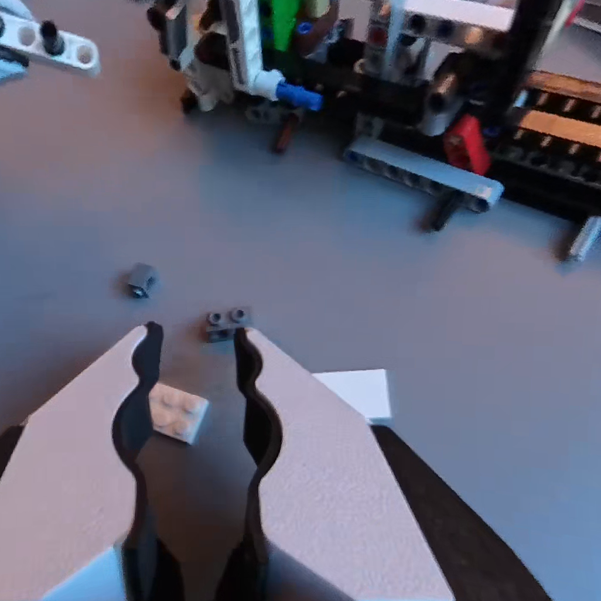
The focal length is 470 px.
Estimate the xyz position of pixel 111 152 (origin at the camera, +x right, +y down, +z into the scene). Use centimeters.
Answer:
(-8.7, -6.3, 21.2)

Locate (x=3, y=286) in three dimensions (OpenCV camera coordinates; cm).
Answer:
(-12.5, -0.5, 18.1)

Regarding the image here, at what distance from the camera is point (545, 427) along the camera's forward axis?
15.1 centimetres

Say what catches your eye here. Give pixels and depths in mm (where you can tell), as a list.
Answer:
- beam (79,53): 137 mm
- white tile (356,393)
- dark grey small brick (226,324)
- chassis (310,1): 187 mm

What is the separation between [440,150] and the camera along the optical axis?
19.4 cm

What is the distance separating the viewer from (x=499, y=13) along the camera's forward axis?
0.530ft

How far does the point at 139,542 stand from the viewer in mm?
63

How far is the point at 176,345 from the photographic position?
6.55 inches

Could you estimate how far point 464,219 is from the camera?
18.7 centimetres

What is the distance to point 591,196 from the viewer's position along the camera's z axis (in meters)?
0.18

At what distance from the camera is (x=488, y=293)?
0.567ft
